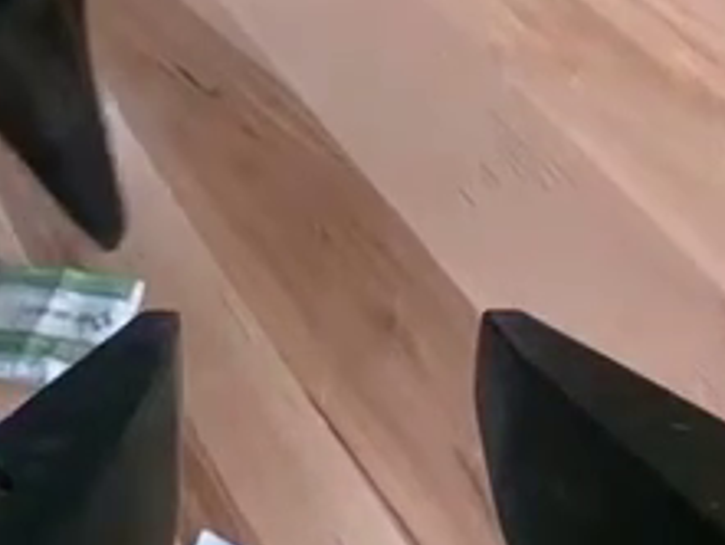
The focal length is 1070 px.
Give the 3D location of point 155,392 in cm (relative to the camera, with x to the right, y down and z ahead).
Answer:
(-1.7, 1.0, 8.7)

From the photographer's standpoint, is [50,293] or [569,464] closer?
[569,464]

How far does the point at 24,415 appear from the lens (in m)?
0.079

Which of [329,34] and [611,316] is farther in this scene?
[329,34]

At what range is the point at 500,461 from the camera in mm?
101

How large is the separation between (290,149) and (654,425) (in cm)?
21.1

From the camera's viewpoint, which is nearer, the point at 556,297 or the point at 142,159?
the point at 556,297

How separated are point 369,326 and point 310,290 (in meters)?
0.018

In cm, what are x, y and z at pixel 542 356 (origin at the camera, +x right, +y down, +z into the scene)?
(1.5, 0.7, 9.6)

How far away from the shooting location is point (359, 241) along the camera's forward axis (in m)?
0.269

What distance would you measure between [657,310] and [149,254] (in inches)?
5.06

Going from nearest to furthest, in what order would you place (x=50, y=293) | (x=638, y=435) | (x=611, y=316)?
(x=638, y=435), (x=611, y=316), (x=50, y=293)

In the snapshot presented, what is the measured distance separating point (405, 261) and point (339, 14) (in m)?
0.079

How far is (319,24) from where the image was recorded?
0.297 metres

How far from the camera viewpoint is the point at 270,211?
0.916 ft

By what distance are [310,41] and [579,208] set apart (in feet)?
0.297

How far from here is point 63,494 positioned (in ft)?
0.221

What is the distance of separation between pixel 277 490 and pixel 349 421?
0.023 m

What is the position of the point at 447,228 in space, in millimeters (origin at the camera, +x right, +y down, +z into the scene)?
(20, -11, 264)

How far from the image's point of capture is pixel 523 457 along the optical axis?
0.314 ft

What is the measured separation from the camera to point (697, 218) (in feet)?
0.817

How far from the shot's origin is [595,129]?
10.36 inches

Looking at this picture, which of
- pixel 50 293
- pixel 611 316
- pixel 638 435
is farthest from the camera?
pixel 50 293
